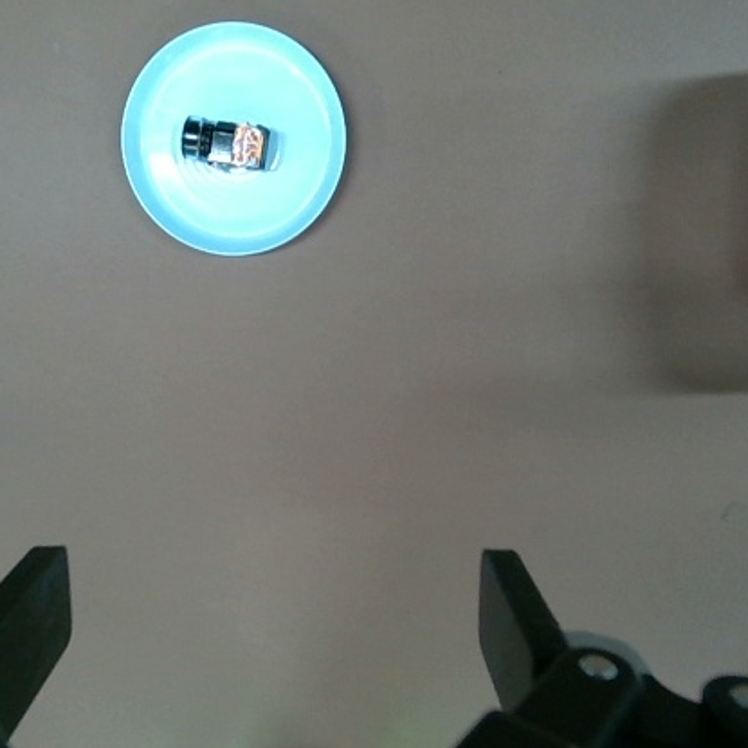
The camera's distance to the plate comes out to fifty-seven centimetres.
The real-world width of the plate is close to eighteen centimetres.
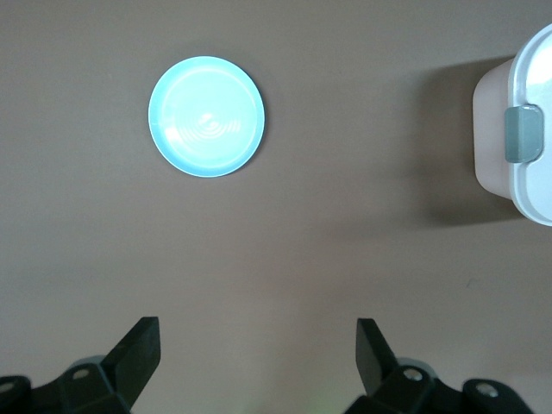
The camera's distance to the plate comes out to fifty-four centimetres.
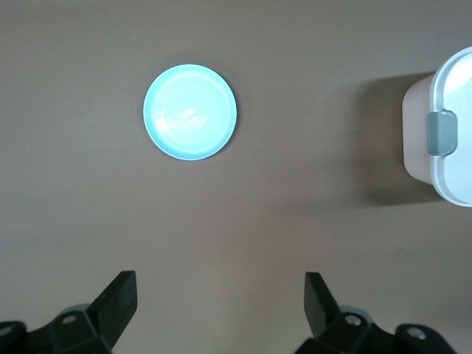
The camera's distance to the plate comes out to fifty-seven centimetres.
